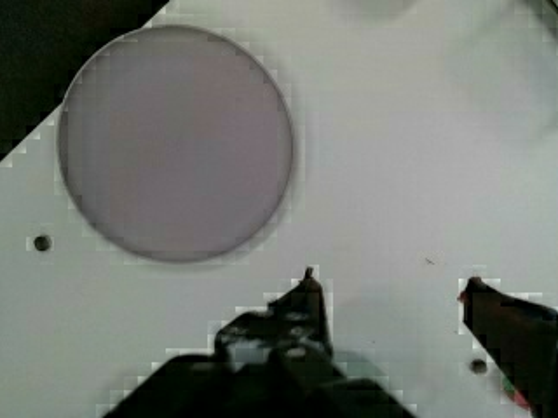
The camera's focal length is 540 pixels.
Prompt: How far back from the lens is the surface at (4, 274)? Answer in cm. No need to be exact. Don't use digits.
Response: Fifty-six centimetres.

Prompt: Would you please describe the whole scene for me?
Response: The camera looks down on a pale, nearly white surface with a flat, round, greyish-purple object at the upper left. Dark gripper fingers reach in from the bottom and right edges, and a couple of small dark round spots, which look like holes, are visible on the surface. The top left corner is dark, beyond the edge of the surface.

Prompt: Distance between the plate located at (176, 145) and the surface at (506, 284) please
Answer in cm. No need to be exact. Don't use digits.
Response: Thirty-eight centimetres.

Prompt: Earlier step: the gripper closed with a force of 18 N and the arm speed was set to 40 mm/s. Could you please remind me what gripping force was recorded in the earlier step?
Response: The gripping force recorded was 18 N.

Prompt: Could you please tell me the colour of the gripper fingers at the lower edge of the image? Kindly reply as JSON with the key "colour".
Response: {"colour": "black"}

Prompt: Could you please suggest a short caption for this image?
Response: Gripper above a pale surface with a disc

Prompt: Estimate how far from the lens the surface at (190, 133) is. Answer in cm. No need to be exact. Don't use digits.
Response: Fifty-four centimetres.

Prompt: Find the distance between the surface at (4, 274) and the surface at (128, 295). Answer in cm. No need to be exact. Don't use digits.
Response: Thirteen centimetres.

